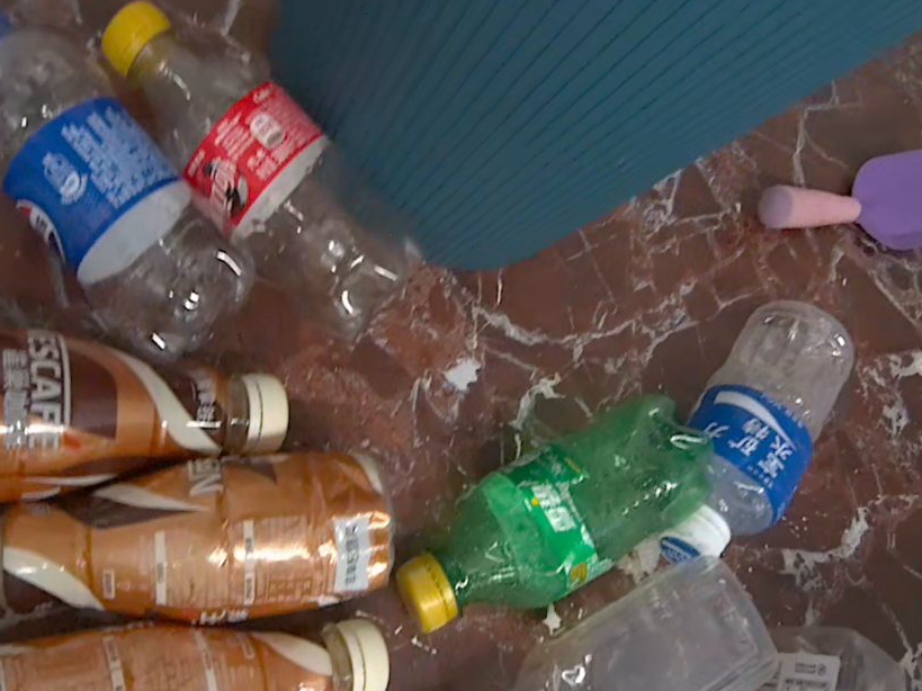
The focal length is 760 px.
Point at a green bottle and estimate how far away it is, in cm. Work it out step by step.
Location: (563, 512)
Endpoints: (405, 601), (706, 439)
Size in pixels = √((706 − 405)² + (601 − 439)²) = 342 px
True size ≈ 16.1 cm
Distance = focal length × true size / size in pixels = 760 × 16.1 / 342 = 35.8 cm
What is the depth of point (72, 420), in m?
0.263
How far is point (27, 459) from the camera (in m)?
0.257
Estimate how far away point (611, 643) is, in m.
0.328
